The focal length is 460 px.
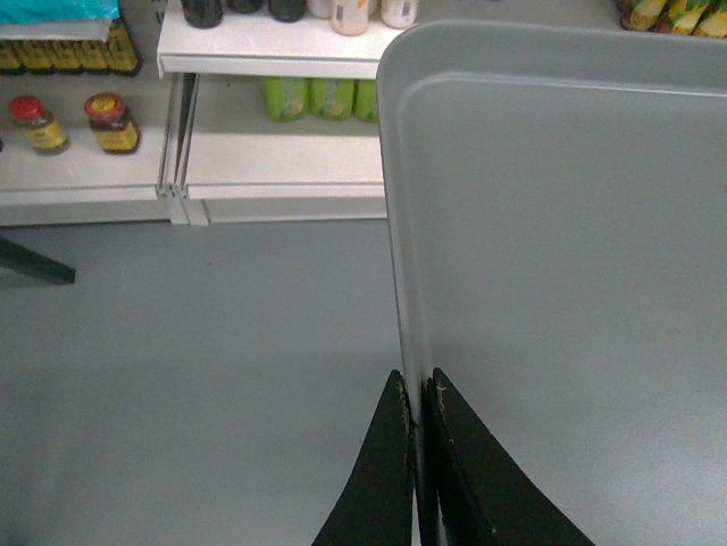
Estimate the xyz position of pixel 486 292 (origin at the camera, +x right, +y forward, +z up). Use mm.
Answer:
(30, 119, -3)

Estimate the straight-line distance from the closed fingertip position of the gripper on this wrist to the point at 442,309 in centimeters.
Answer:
2.3

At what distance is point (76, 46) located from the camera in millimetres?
1015

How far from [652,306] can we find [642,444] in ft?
0.125

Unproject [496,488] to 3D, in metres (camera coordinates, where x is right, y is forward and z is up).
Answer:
(0.018, 0.066, -0.030)

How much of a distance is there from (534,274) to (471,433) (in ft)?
0.199

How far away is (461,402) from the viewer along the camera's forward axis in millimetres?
84

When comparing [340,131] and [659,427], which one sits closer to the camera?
[659,427]

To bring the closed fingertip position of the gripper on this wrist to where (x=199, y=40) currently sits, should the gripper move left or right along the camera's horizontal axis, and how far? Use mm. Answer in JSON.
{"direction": "left", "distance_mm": 305}

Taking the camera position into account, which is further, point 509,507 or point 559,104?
point 559,104

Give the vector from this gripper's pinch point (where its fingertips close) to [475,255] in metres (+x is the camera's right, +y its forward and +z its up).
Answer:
(0.020, 0.024, 0.030)

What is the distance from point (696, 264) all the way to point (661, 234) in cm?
1.2

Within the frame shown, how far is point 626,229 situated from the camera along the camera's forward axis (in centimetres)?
13.4

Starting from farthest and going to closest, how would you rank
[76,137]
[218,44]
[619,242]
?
[76,137]
[218,44]
[619,242]

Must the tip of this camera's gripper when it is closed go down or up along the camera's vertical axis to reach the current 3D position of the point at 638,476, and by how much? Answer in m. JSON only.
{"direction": "down", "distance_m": 0.020}

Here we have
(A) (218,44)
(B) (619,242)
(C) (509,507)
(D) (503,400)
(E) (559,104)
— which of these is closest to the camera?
(C) (509,507)

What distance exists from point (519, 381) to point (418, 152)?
2.92 inches

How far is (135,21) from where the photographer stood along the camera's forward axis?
104.6 cm

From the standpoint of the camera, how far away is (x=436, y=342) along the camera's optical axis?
0.110 metres

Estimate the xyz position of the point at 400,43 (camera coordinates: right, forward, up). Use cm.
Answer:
(0.9, 14.5, 7.6)

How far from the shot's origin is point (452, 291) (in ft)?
0.386

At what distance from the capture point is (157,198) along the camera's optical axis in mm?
962

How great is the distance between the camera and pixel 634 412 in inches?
4.17

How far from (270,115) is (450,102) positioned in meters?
0.989

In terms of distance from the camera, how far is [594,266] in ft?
0.414

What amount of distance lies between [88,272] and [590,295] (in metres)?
1.137
